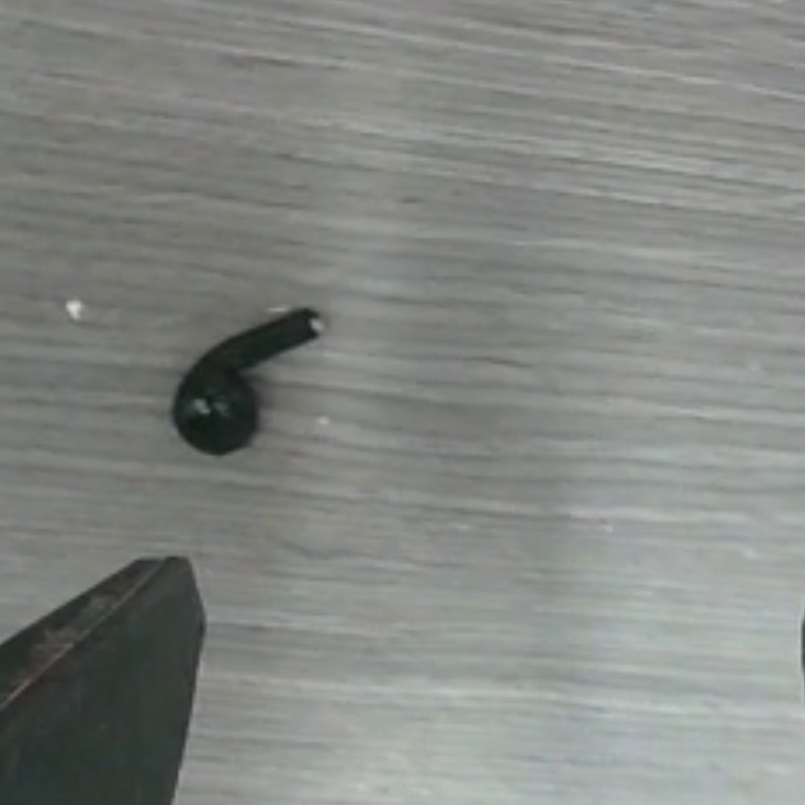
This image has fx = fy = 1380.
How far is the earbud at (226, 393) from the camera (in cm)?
25.5
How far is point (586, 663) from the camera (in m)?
0.27
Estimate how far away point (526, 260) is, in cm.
26.1
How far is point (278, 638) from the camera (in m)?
0.26
